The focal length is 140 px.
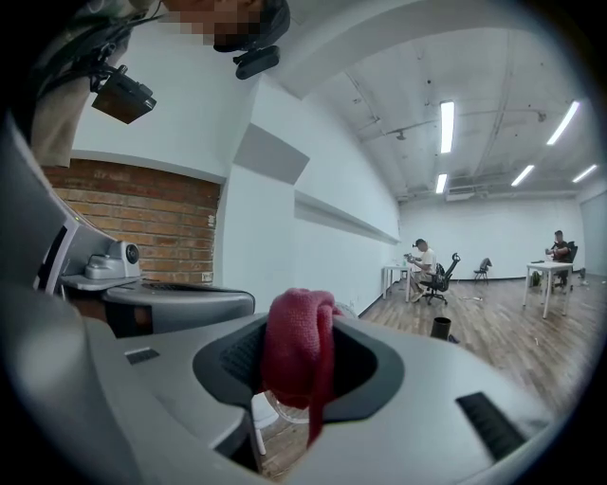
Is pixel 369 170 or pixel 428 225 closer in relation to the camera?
pixel 369 170

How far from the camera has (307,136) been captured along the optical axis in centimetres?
78.2

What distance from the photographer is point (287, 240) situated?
0.825m

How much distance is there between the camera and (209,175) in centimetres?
59.7

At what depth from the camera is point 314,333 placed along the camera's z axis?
7.2cm

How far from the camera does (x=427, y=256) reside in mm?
2272

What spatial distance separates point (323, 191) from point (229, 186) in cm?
79.3

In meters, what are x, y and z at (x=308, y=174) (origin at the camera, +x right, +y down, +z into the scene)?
(0.050, -0.520, 1.048)

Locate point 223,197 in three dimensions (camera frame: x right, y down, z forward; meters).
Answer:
(-0.393, -0.221, 0.644)

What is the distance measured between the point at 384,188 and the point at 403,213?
1.952 meters

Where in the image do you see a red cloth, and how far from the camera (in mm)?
[299,351], 69 mm

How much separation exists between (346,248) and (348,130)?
1.806m

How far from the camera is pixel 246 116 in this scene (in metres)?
0.551

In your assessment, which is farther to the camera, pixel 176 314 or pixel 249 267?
pixel 249 267

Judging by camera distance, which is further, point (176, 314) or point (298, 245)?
point (298, 245)

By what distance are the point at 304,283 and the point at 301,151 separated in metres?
0.975

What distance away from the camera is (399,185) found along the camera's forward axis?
3.645m

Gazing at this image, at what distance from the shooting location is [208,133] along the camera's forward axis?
0.548 m
